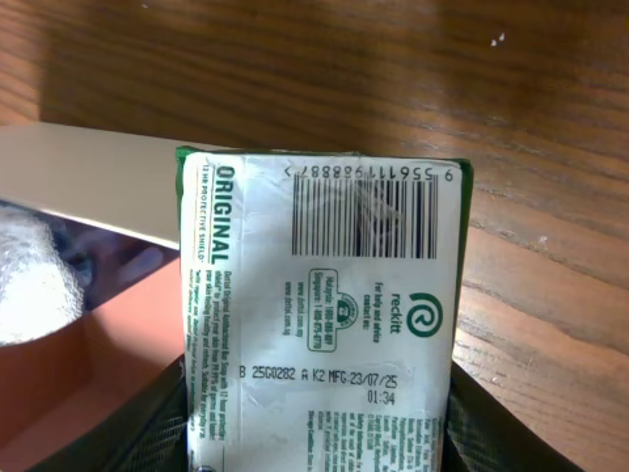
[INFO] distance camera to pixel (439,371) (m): 0.074
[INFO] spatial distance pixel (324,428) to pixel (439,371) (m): 0.023
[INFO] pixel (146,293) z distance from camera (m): 0.257
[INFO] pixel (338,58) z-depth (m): 0.161
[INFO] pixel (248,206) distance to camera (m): 0.074
